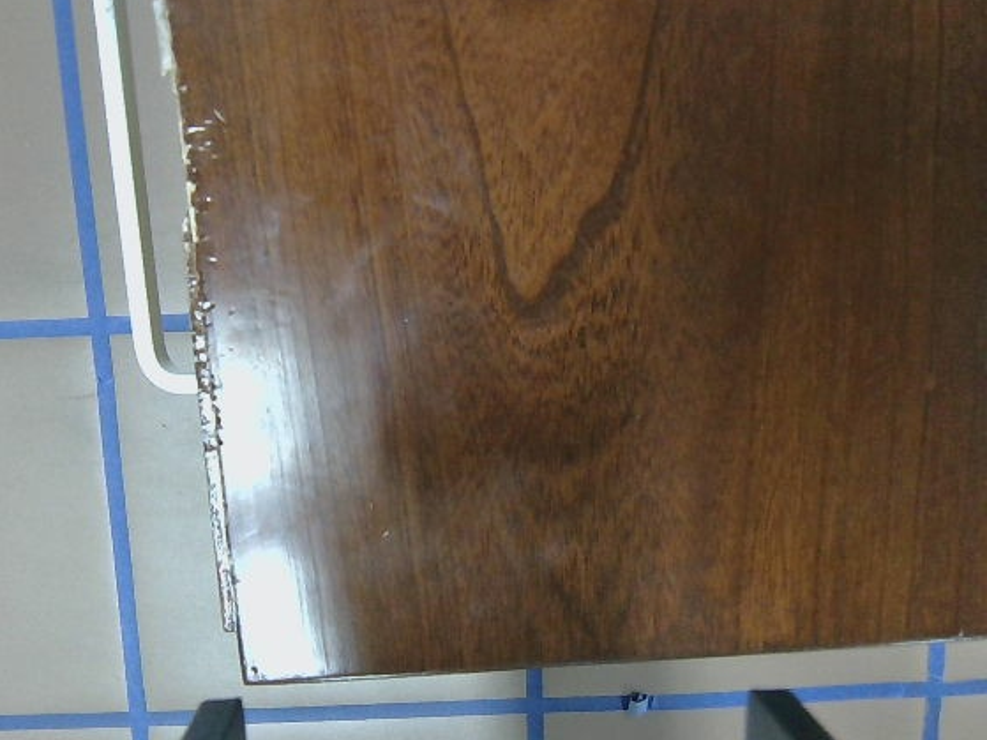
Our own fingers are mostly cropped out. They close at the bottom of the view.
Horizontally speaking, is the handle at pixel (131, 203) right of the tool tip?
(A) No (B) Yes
A
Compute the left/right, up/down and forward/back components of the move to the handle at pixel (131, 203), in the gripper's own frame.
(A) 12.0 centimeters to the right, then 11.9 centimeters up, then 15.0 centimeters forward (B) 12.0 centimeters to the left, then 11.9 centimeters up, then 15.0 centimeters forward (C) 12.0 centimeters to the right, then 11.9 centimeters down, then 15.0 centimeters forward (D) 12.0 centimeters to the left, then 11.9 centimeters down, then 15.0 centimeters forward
B
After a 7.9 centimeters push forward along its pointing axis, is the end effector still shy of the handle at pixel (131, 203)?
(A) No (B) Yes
B
